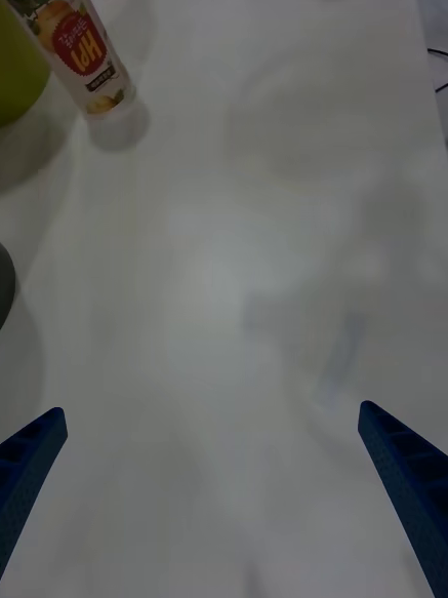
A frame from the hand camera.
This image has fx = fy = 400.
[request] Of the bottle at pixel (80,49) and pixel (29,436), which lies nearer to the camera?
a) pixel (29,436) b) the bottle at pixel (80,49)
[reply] a)
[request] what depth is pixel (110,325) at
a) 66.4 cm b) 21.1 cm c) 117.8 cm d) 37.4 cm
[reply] d)
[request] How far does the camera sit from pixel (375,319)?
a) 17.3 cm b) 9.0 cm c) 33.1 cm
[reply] c)
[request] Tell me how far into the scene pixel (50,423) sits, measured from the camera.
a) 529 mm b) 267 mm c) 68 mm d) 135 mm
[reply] d)
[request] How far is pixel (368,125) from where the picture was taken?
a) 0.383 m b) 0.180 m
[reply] a)
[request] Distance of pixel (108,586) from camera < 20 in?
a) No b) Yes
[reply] b)
